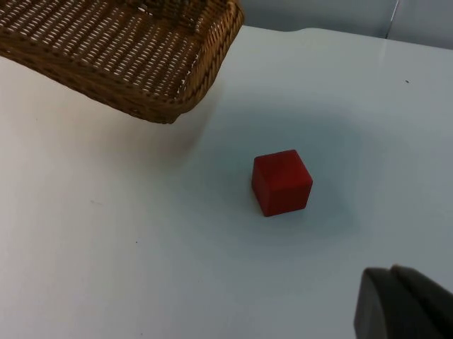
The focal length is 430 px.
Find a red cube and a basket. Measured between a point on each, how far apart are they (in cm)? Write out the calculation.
Red cube: at (282, 181), depth ≈ 45.2 cm
Basket: at (145, 58), depth ≈ 51.3 cm
Gap in the image plane ≈ 21.3 cm
Depth gap = 51.3 − 45.2 = 6.1 cm
Distance = √(gap in the image plane² + depth gap²) = √(21.3² + 6.1²) = 22.2 cm
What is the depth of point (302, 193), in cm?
46.7
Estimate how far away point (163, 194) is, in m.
0.50
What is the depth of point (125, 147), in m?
0.55
